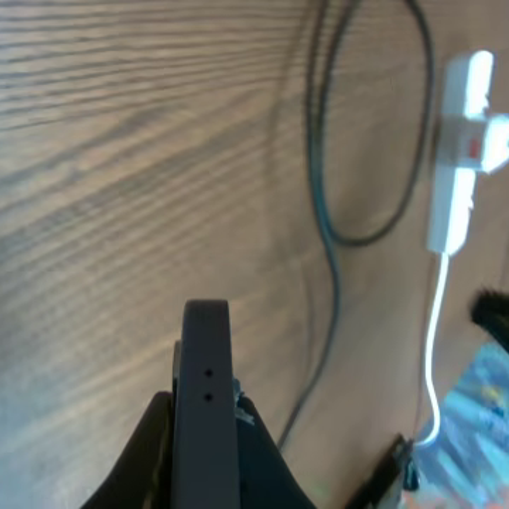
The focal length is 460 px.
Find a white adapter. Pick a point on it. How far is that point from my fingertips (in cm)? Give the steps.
Where the fingertips would meet: at (205, 417), depth ≈ 9.5 cm
White adapter: at (478, 133), depth ≈ 42.7 cm
Ahead = object depth - fingertip depth = 42.7 - 9.5 = 33.2 cm
Right of the fingertips ≈ 25.2 cm
Down from the fingertips ≈ -14.8 cm
Total distance = √(ahead² + right² + down²) = √(33.2² + 25.2² + (-14.8)²) = 44.2 cm
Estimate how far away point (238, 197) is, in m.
0.271
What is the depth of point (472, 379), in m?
0.987
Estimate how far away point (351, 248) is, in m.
0.389
